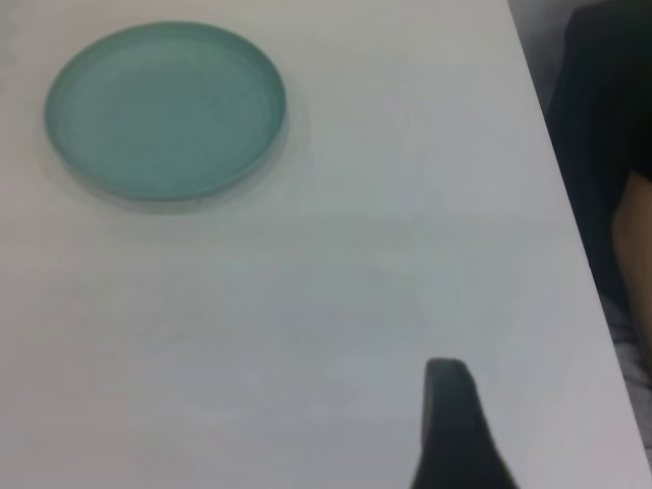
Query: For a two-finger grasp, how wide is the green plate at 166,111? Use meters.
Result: 0.205 meters
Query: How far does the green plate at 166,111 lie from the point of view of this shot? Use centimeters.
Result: 55.4 centimeters
